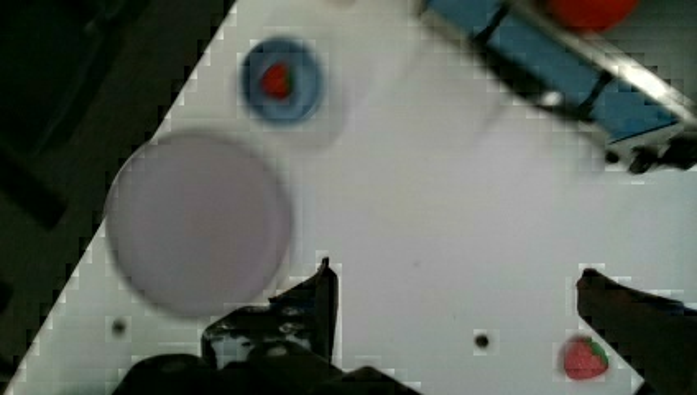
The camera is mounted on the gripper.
As far as I can tell, the spot at (x=324, y=282) is 0.14 m from the camera.
Measured in 3D, the distance from the spot at (x=303, y=343) to the spot at (x=319, y=308) is 0.02 m.
The real-world distance between the spot at (x=658, y=328) and the spot at (x=296, y=320) is approximately 0.09 m.
The range from the camera to the spot at (x=658, y=328) is 0.13 m.
From the viewpoint of this photo, the spot at (x=303, y=343) is 0.11 m away.
The spot at (x=316, y=316) lies at a distance from the spot at (x=668, y=362) of about 0.09 m.
